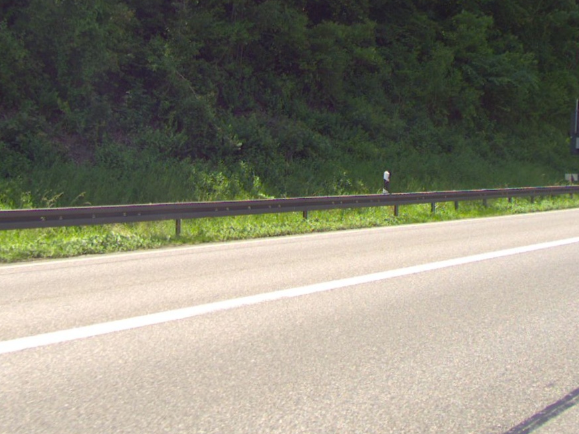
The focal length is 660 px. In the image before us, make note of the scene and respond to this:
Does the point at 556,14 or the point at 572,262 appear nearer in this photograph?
the point at 572,262

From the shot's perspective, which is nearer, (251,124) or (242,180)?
(242,180)

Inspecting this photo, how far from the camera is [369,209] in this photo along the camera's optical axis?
21182 millimetres

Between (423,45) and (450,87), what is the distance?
7.05m

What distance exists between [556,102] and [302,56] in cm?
2319

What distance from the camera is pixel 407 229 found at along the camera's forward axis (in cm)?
1588

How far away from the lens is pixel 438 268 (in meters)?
10.1

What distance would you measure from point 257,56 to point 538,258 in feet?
64.5

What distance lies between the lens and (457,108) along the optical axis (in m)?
39.5

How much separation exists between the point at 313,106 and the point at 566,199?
409 inches

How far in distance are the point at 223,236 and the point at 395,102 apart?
2619 cm

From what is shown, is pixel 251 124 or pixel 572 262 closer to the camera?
pixel 572 262

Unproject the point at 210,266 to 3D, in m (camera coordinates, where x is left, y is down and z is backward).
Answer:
(1.14, 0.69, -9.49)

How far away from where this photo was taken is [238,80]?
91.4 ft

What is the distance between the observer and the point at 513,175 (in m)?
31.7

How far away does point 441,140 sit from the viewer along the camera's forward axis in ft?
106

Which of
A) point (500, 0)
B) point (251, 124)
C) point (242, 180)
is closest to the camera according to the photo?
point (242, 180)

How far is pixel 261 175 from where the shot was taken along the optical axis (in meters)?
20.1

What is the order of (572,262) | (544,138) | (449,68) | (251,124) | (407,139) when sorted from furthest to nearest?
(544,138), (449,68), (407,139), (251,124), (572,262)

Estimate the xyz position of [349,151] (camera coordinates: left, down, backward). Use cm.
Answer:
(-216, -238, -2533)

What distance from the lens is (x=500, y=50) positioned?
45.5 metres

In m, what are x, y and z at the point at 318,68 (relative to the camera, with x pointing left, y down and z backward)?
(-1.21, -6.26, -29.16)

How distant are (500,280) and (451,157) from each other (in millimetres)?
21751
